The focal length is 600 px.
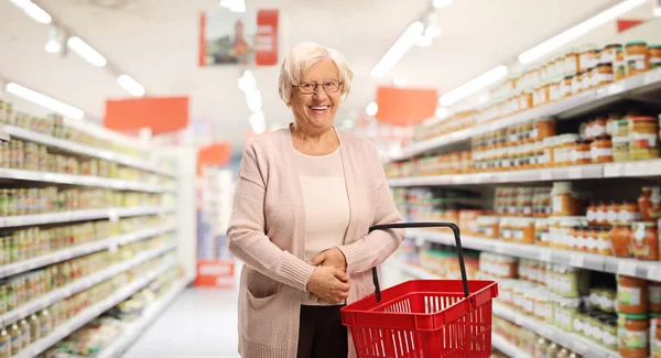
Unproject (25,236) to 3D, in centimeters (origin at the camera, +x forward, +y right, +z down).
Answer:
(373, -191, 36)

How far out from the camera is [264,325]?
5.81 feet

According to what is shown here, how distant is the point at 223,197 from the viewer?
610 inches

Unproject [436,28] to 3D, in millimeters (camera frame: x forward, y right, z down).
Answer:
(7605, 1356, -1926)

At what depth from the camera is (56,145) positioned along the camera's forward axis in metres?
4.27

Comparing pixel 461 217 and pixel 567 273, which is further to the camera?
pixel 461 217

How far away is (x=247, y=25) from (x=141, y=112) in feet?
9.90

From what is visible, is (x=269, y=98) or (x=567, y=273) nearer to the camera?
(x=567, y=273)

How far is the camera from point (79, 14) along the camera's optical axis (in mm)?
8461

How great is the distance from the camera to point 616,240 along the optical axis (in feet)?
8.86

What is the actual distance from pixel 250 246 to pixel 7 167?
2409 millimetres

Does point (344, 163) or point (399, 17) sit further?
point (399, 17)

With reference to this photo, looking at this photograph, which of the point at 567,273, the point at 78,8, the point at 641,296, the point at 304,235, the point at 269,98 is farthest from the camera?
the point at 269,98

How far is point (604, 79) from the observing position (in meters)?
2.85

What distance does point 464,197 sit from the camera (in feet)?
17.8

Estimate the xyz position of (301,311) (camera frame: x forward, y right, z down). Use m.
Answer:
(1.79, -0.09, 0.40)

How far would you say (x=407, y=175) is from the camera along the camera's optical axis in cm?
629

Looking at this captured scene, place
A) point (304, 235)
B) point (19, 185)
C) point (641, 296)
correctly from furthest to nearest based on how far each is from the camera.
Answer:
point (19, 185)
point (641, 296)
point (304, 235)

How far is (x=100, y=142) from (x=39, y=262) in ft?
6.35

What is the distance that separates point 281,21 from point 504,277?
3.68 meters

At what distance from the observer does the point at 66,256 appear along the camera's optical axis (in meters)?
4.42

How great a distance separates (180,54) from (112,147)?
5053 mm

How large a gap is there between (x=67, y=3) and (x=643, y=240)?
7801mm
